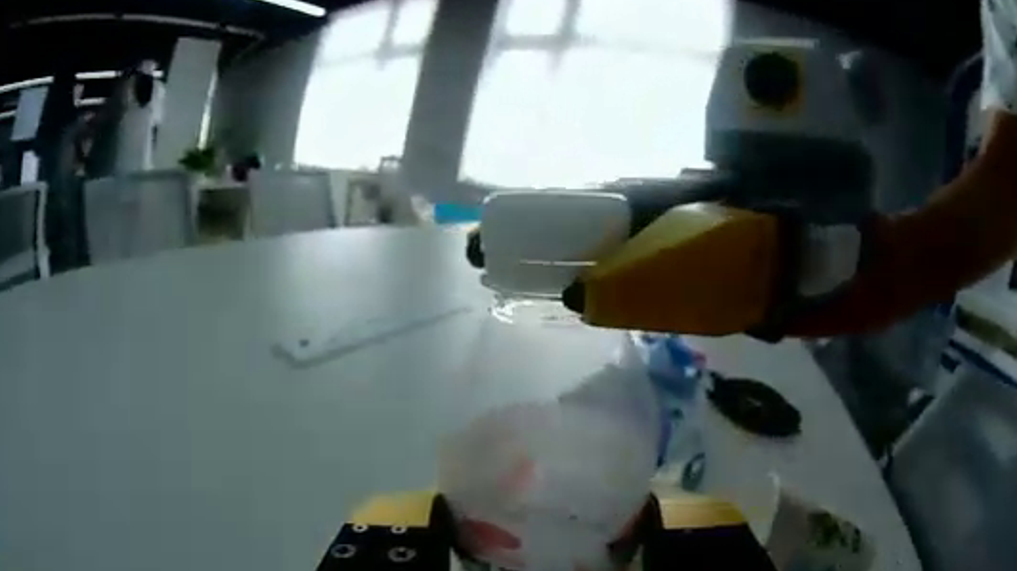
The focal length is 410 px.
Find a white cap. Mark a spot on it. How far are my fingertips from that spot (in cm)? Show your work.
Where the fingertips would meet: at (525, 475), depth ≈ 12.4 cm
White cap: at (541, 235), depth ≈ 8.3 cm
Forward = object depth - fingertip depth = 8.3 - 12.4 = -4.1 cm
Right of the fingertips ≈ 0.4 cm
Down from the fingertips ≈ -6.8 cm
Total distance = sqrt(forward^2 + right^2 + down^2) = sqrt((-4.1)^2 + 0.4^2 + (-6.8)^2) = 8.0 cm
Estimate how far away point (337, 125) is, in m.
3.199
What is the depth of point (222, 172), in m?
2.380
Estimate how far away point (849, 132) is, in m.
0.110
